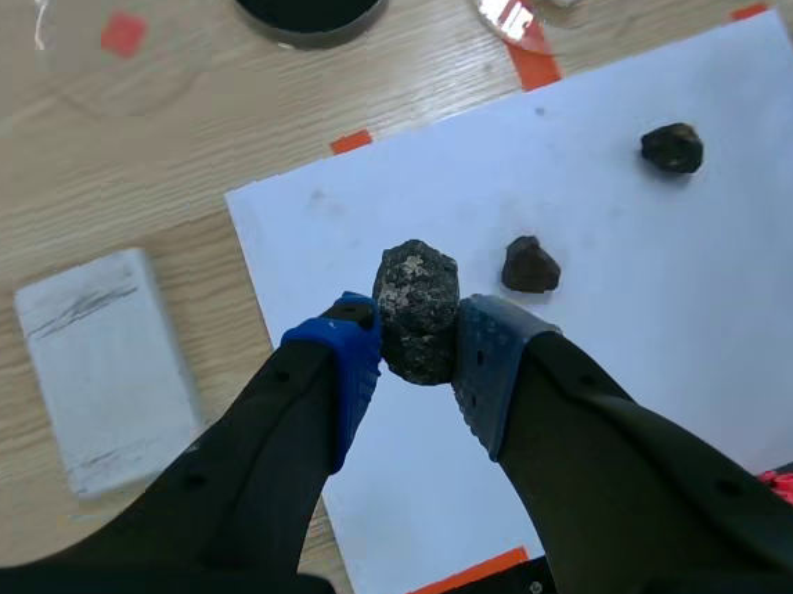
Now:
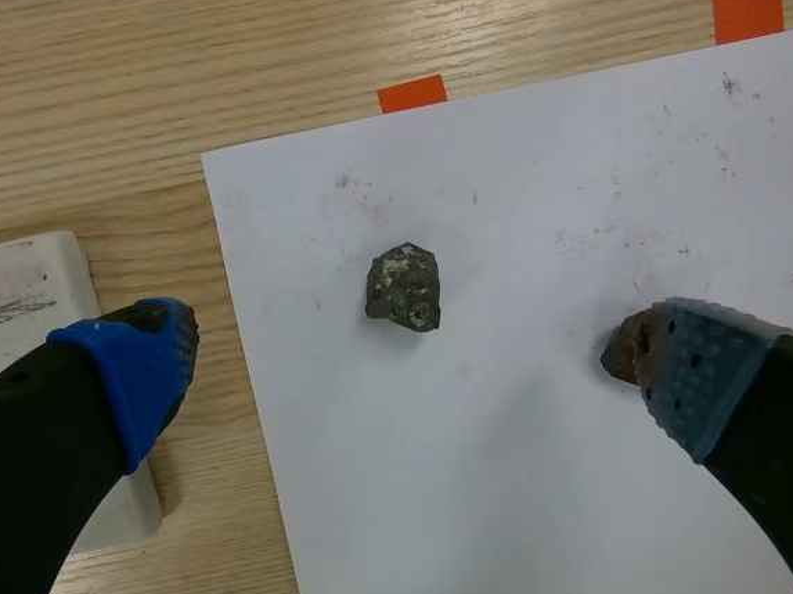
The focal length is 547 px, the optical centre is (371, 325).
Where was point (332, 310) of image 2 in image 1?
[318, 278]
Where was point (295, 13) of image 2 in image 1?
[273, 108]
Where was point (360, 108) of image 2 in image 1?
[318, 154]
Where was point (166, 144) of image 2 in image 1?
[201, 191]
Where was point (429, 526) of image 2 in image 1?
[408, 423]
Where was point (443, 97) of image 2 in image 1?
[369, 141]
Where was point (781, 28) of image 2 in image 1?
[560, 78]
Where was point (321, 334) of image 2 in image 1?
[312, 295]
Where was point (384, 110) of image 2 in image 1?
[335, 153]
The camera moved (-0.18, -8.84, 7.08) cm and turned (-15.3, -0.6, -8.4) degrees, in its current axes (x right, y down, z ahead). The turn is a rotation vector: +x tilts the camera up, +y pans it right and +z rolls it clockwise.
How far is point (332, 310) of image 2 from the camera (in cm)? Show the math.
Same point in image 1: (318, 278)
Lens distortion: small
Corrected for the turn = (318, 278) rotated by (15.3, 0.6, 8.4) degrees = (340, 117)
Disparity in y = 117 - 310 = -193 px
Pixels from centre = 117 - 325 = -208 px
Depth = (focal length * move down - pixels from centre * move ahead) / disparity = (547 * (-8.84) - (-208) * 7.08) / (-193) = (-4835.48 - (-1472.64)) / (-193) = -3362.84 / (-193) = 17.4 cm
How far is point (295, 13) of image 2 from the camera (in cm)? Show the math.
Same point in image 1: (273, 108)
Lens distortion: small
Corrected for the turn = (273, 108) rotated by (15.3, 0.6, 8.4) degrees = (313, -100)
Disparity in y = -100 - 13 = -113 px
Pixels from centre = -100 - 325 = -425 px
Depth = (focal length * move down - pixels from centre * move ahead) / disparity = (547 * (-8.84) - (-425) * 7.08) / (-113) = (-4835.48 - (-3009)) / (-113) = -1826.48 / (-113) = 16.2 cm
